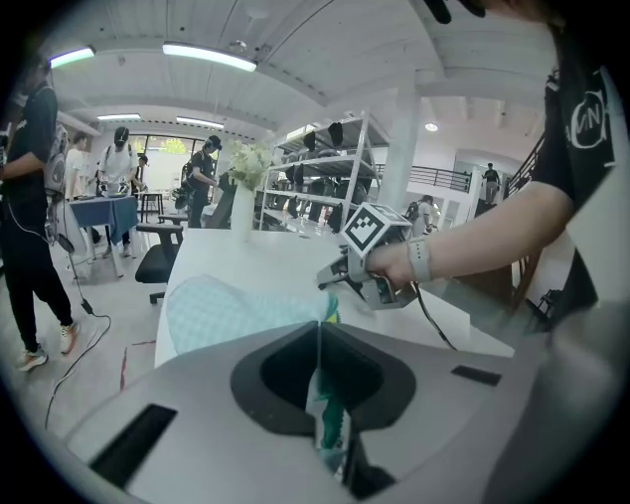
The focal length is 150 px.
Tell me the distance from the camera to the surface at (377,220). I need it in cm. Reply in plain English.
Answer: From the lens, the surface at (377,220) is about 21.0 cm away.
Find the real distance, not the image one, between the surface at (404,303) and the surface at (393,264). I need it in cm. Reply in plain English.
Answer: The segment joining the surface at (404,303) and the surface at (393,264) has a length of 6.9 cm.
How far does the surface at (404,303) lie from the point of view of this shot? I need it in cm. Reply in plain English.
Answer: In camera coordinates, the surface at (404,303) has a depth of 21.0 cm.
